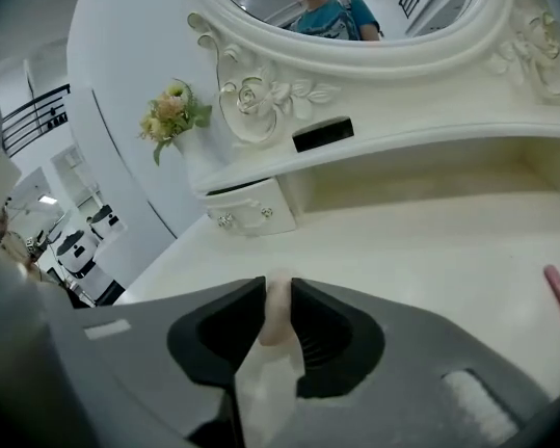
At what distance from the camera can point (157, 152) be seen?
10.93 inches

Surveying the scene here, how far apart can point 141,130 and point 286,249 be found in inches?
17.19

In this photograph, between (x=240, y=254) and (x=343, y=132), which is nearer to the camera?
(x=343, y=132)

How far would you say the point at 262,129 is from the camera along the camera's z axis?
0.833 feet

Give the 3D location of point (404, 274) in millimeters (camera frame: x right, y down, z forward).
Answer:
(100, 44, 107)

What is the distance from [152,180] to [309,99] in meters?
1.01

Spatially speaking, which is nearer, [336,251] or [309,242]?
[336,251]

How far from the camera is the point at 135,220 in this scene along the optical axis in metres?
0.95

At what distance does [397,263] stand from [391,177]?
6.09 inches

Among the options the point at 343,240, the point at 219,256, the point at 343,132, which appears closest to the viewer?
the point at 343,132

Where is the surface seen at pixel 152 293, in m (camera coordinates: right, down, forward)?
(-0.213, 0.124, 0.215)

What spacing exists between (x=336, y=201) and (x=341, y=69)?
0.603 ft

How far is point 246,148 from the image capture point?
0.969 ft

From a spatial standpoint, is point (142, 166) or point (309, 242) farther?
point (142, 166)

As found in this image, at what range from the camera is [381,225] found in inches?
6.10

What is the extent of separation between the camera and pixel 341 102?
6.99 inches

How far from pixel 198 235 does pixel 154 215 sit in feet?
3.69

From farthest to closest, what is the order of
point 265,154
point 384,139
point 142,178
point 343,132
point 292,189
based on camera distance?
point 142,178
point 265,154
point 292,189
point 343,132
point 384,139

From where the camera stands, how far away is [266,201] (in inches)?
7.23

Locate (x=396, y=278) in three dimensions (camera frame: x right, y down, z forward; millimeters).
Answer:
(93, 46, 109)

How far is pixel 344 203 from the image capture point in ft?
0.69

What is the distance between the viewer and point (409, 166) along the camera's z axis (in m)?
0.19

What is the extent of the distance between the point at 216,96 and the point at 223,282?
1.224 feet
